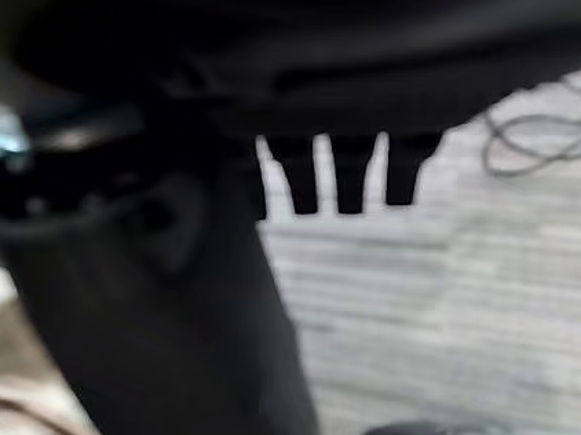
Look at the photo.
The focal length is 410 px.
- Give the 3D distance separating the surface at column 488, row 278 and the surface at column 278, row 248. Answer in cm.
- About 29.5 centimeters.
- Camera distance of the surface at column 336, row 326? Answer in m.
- About 0.551 meters.
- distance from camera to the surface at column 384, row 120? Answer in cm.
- About 6.5 centimeters.
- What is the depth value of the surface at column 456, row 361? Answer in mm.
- About 480 millimeters.
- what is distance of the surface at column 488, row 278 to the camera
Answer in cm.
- About 49.5 centimeters.
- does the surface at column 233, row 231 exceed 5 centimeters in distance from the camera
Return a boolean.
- True
